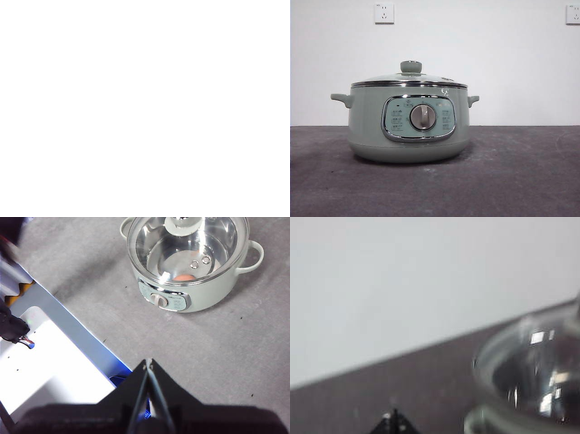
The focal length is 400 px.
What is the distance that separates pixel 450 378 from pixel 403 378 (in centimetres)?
9.4

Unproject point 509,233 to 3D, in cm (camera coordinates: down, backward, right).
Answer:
(-18.8, -85.1, 15.2)

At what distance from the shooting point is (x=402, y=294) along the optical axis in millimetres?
815

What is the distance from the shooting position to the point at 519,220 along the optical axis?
0.850m

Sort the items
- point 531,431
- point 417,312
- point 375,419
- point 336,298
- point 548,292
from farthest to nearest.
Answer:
point 548,292 → point 417,312 → point 336,298 → point 375,419 → point 531,431

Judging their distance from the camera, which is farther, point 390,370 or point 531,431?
point 390,370

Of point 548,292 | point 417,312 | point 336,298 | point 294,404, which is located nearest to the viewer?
point 294,404

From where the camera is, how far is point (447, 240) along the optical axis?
0.813m

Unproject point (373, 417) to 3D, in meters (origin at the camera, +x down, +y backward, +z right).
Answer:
(0.146, -0.616, -0.097)

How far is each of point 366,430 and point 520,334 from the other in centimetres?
28.3

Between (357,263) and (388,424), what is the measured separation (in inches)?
26.71

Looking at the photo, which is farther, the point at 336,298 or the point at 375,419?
the point at 336,298

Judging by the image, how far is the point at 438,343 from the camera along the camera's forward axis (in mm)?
860

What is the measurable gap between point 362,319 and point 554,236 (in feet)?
1.444

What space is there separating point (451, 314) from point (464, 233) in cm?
16.9

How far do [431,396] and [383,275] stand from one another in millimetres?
278

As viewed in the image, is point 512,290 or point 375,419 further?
point 512,290

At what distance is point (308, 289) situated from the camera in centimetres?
75.1

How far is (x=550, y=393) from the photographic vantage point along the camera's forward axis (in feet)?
1.503

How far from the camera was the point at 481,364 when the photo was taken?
15.30 inches

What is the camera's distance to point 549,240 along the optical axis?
2.898ft

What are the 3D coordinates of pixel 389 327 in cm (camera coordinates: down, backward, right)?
(0.3, -82.8, -9.4)

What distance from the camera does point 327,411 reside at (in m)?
0.663
